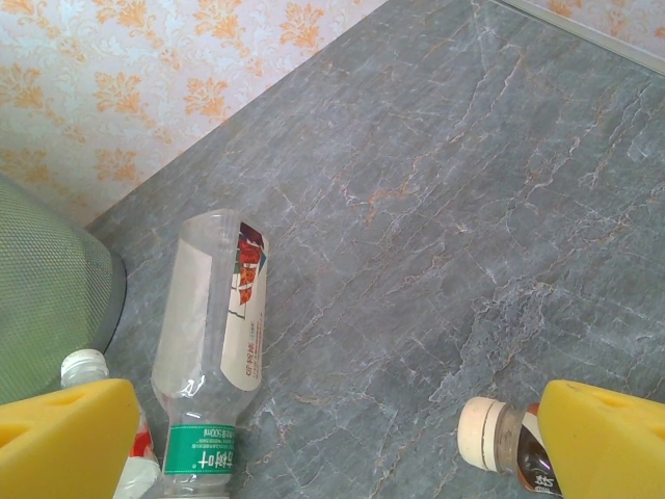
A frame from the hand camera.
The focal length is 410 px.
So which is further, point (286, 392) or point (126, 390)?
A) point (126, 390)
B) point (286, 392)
B)

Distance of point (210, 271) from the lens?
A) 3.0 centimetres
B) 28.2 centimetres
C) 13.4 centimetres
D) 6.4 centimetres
B)

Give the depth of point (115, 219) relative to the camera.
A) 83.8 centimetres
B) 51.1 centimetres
B)

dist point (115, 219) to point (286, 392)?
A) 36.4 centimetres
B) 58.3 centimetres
A)

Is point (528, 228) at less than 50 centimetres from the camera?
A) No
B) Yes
B)

